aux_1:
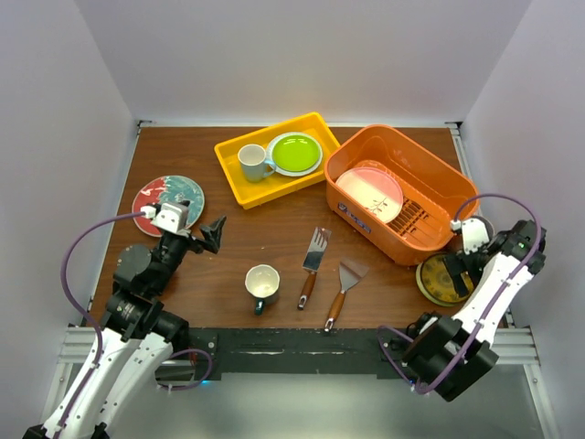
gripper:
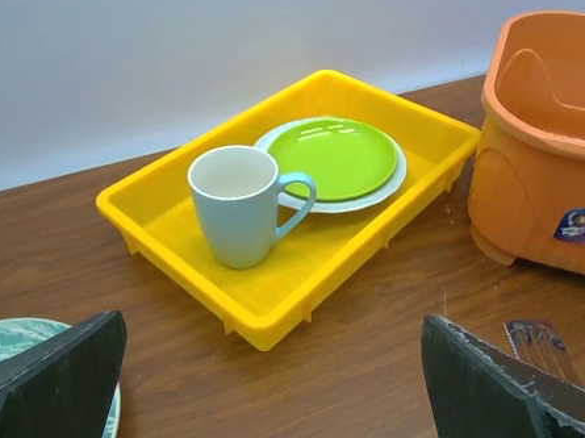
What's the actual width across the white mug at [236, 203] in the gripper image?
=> 113 millimetres
